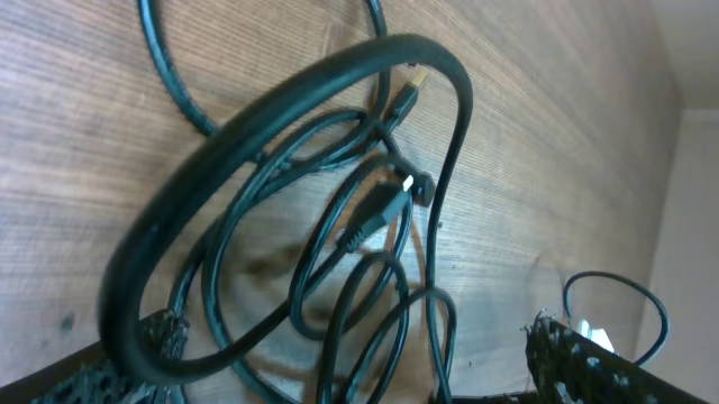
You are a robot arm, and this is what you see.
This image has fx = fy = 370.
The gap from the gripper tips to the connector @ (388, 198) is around 10.0 cm.
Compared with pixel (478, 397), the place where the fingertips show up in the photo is higher.
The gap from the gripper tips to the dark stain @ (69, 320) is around 9.3 cm.
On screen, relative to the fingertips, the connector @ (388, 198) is higher.
